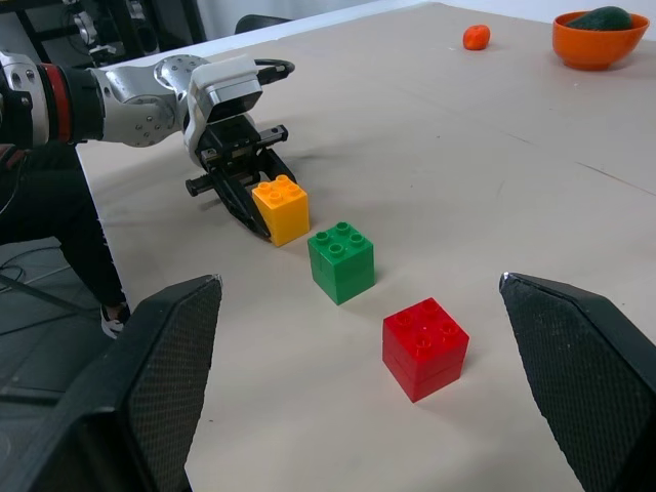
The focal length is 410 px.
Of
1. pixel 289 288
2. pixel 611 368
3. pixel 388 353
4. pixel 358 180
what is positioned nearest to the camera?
pixel 611 368

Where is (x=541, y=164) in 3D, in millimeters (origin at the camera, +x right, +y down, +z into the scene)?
(198, -71, 366)

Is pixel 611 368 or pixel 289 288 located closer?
pixel 611 368

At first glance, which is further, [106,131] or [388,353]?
[106,131]

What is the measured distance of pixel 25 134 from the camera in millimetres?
294

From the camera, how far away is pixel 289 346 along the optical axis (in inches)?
9.35

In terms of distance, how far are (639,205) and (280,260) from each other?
0.275 m

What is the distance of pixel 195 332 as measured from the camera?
0.080 metres

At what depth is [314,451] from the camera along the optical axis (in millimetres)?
189

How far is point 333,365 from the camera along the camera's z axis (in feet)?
0.739

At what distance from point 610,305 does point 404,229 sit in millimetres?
240

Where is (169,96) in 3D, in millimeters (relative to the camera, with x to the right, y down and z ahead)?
(-130, -124, 344)

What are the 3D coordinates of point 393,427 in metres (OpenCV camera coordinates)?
(0.034, 0.090, 0.196)

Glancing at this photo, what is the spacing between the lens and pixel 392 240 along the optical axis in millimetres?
304

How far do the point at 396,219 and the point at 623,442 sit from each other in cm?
26.6

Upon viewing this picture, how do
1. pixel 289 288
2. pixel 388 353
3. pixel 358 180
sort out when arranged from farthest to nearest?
pixel 358 180 → pixel 289 288 → pixel 388 353

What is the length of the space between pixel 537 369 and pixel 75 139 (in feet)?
1.172

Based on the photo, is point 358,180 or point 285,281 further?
point 358,180

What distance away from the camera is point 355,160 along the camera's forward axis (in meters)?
0.398

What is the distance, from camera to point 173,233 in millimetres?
335

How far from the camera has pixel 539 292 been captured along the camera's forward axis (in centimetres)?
8.3

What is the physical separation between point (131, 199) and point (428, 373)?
1.027 ft

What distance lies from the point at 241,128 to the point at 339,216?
0.362ft
